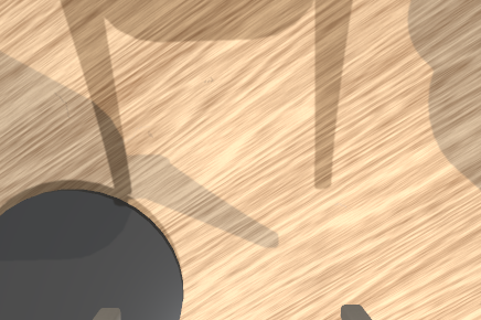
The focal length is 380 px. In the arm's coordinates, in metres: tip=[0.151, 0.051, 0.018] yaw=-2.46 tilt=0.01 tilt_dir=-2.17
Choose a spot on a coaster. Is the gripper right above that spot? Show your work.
Coaster: pixel (75, 276)
Spot straight below the gripper: (228, 267)
Offset right in the image ≈ -0.065 m
Offset up in the image ≈ -0.002 m
Image right, in the arm's axes = (cos(yaw), sin(yaw)) = (cos(-2.46), sin(-2.46)) = (-0.777, -0.630)
Image up, in the arm's axes = (-sin(yaw), cos(yaw)) = (0.630, -0.777)
Move = offset right * image right + offset up * image up = -0.065 * (-0.777, -0.630) + (-0.002) * (0.630, -0.777) = (0.049, 0.043) m
Target = tip + move = (0.151, 0.051) + (0.049, 0.043) = (0.200, 0.094) m
Distance to move = sqrt(0.049^2 + 0.043^2) = 0.065 m
Lined up (within 0.02 m)? 0.065 >= 0.02, so no
